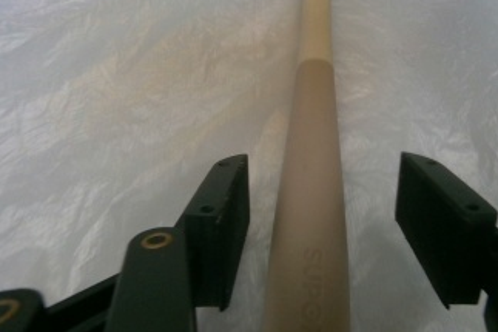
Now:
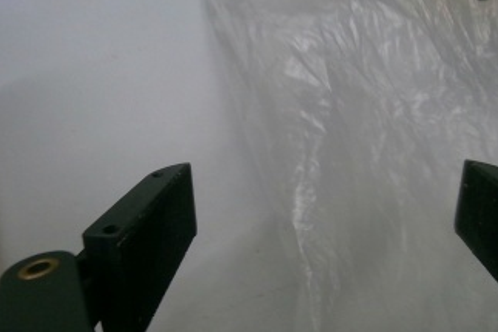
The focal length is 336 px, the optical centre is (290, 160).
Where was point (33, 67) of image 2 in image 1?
out of view
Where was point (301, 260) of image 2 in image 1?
out of view
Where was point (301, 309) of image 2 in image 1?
out of view
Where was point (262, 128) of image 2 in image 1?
out of view
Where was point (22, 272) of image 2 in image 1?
on the gripper
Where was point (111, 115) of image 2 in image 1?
out of view
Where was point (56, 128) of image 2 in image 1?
out of view
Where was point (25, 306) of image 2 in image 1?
on the gripper
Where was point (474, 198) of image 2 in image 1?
on the gripper
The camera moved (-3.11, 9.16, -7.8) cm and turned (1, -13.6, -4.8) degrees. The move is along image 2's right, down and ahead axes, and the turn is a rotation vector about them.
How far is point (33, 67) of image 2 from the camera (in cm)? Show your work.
Same point in image 1: out of view, so can't triangulate
Depth by eye ≈ 19.5 cm
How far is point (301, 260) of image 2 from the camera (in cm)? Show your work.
Same point in image 1: out of view, so can't triangulate
Depth by eye ≈ 12.2 cm
